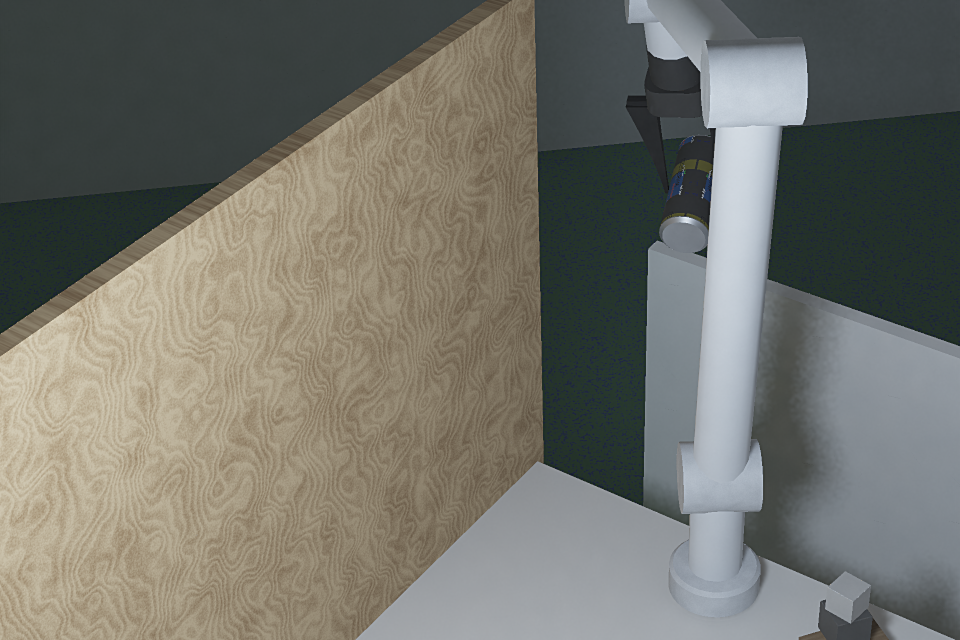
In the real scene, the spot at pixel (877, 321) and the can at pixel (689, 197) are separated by 0.29 m, point to point.
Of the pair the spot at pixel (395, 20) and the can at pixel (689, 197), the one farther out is the spot at pixel (395, 20).
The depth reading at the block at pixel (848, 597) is 1.87 m.
